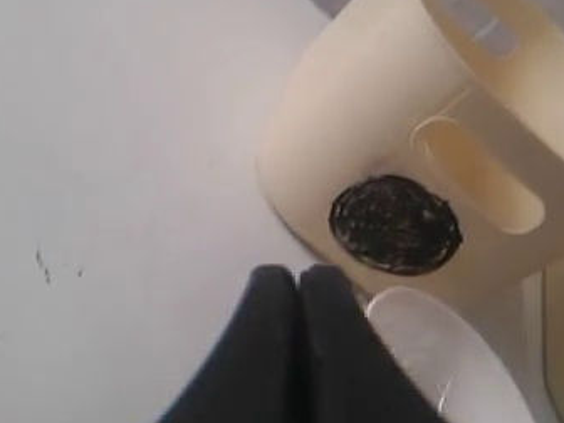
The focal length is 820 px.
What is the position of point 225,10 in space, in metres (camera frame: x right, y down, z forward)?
(-0.041, -0.146, 0.589)

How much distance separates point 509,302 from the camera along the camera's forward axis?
61.1cm

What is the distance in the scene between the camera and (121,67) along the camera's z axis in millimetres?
448

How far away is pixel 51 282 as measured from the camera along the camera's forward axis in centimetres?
32.6

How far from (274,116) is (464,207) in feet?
0.455

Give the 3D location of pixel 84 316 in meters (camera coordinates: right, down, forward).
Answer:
(-0.076, 0.040, 0.329)

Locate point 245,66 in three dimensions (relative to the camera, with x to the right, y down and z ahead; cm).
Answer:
(-2.5, -9.9, 55.6)

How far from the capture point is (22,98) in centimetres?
37.6

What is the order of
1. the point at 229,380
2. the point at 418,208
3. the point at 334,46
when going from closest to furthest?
the point at 229,380 < the point at 418,208 < the point at 334,46

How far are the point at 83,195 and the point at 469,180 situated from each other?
0.194 meters

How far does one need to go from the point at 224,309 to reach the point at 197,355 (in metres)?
0.034

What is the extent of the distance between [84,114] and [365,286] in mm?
184

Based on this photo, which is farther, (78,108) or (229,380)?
(78,108)

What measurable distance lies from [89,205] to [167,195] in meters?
0.052

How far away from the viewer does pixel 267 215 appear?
0.463 metres

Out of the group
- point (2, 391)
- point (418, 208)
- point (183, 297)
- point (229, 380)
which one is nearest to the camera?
point (229, 380)

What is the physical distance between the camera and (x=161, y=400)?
1.089 feet

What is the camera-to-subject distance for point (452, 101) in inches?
15.36

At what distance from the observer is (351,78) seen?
0.423m

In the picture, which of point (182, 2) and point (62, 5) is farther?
point (182, 2)

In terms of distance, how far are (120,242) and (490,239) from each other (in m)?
0.192

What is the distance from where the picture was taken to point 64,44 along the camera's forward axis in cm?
42.3

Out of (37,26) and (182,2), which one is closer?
(37,26)
